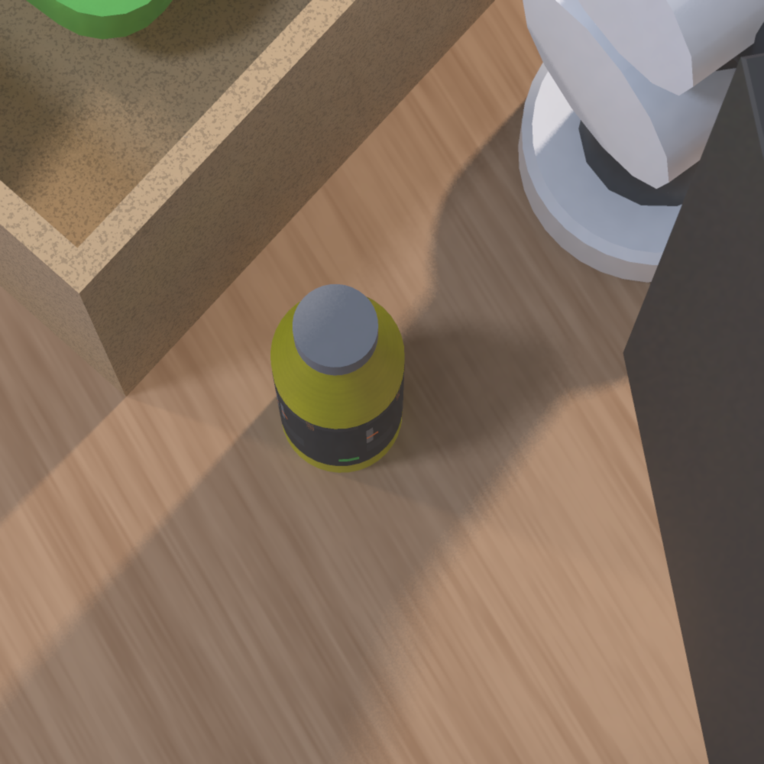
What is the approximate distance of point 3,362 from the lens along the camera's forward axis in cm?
107.0

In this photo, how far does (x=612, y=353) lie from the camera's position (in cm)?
107.1

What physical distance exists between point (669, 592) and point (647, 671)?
1.31 inches

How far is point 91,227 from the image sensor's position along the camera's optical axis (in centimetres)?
108.0

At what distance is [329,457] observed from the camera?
3.377 ft

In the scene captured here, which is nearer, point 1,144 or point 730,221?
point 730,221

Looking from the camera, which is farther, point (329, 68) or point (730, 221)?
point (329, 68)

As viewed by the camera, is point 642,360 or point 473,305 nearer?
point 642,360

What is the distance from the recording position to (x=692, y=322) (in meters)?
0.776

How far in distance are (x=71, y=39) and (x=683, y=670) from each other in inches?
14.28

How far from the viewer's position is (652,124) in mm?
889

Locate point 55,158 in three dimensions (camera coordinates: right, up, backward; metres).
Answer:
(-0.135, 0.092, -1.086)

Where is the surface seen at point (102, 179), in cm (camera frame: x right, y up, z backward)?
(-11.5, 8.3, -108.4)

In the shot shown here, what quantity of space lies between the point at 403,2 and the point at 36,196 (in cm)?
19.3

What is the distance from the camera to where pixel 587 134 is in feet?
3.385

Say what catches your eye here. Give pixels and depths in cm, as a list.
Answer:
- bottle (338, 378): 93.5 cm

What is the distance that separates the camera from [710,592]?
83.7 cm

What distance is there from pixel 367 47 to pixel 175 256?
107 millimetres
